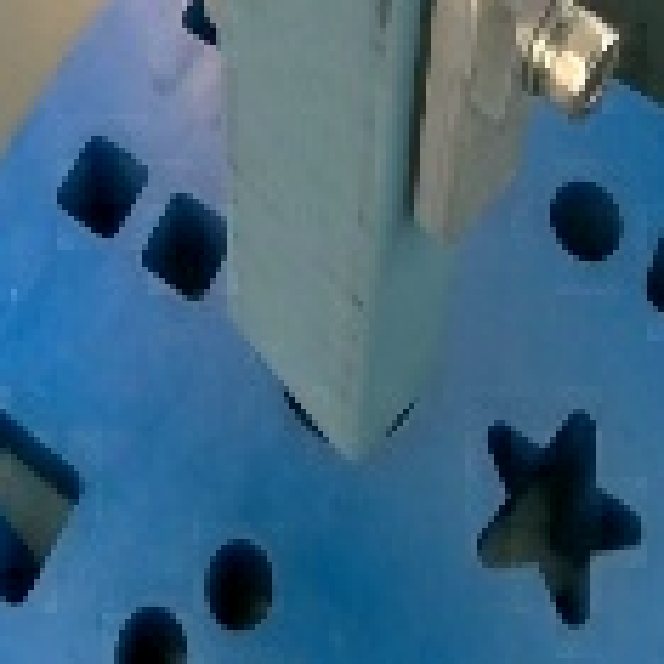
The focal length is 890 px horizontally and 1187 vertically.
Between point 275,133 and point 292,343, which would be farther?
point 292,343

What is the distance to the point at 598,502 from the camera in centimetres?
25.4

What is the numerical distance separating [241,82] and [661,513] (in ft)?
0.531

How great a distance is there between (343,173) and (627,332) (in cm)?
15.2

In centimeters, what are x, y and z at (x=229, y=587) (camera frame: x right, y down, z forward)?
(-2.9, 5.4, 25.5)

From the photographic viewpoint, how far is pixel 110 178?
0.294m

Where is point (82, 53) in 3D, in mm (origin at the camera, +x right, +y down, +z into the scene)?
(-85, -71, 294)

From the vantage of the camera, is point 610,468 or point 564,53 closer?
point 564,53

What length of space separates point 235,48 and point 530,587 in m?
0.147

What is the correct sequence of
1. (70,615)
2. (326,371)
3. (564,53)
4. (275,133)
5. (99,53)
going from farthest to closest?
1. (99,53)
2. (70,615)
3. (326,371)
4. (275,133)
5. (564,53)

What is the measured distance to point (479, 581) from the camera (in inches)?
9.52

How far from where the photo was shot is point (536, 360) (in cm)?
26.3

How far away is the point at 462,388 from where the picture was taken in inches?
10.20

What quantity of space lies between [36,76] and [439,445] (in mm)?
205

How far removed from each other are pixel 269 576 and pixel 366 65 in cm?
14.6

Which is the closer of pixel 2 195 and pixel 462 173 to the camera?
pixel 462 173

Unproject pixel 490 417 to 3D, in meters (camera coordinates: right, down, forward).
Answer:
(0.045, 0.018, 0.257)

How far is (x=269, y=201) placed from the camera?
0.162 metres

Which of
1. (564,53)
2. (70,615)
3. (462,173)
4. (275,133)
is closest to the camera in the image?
(564,53)

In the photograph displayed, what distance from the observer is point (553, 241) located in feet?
0.904

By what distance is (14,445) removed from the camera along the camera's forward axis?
0.285 metres

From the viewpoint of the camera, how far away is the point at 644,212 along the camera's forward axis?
280mm

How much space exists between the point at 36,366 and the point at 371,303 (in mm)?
138
